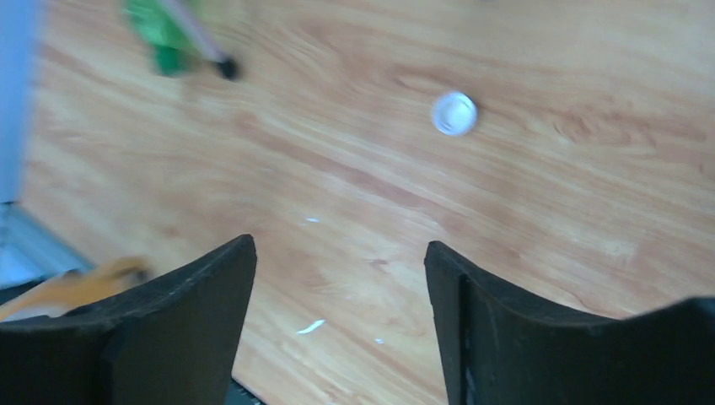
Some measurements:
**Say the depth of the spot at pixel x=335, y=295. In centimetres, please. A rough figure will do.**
The depth is 34 centimetres.

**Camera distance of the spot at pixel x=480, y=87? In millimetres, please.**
272 millimetres or so.

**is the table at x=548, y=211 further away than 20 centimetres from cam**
yes

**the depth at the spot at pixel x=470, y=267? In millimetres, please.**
Looks like 108 millimetres.

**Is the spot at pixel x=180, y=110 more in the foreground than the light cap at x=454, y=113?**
no

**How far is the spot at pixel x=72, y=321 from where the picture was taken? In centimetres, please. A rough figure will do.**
Maybe 6 centimetres.

